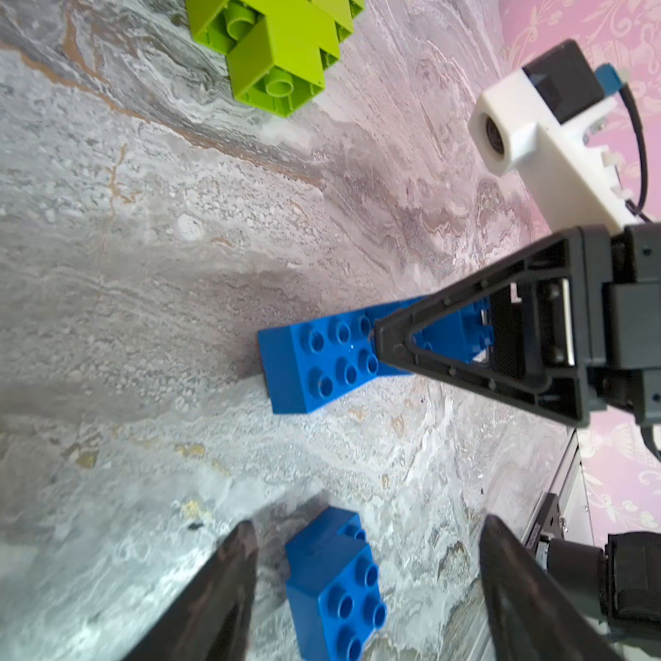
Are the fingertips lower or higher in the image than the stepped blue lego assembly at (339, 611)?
Higher.
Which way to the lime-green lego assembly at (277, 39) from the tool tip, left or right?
Left.
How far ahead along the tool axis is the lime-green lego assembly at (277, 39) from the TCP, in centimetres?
12.9cm.
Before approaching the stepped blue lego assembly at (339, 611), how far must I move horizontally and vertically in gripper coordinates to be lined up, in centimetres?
1.2cm to the left, 6.6cm down.
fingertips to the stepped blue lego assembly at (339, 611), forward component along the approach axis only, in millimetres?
17mm.
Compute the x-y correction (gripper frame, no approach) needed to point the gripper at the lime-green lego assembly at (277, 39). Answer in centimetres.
4.0cm to the left, 11.8cm up.
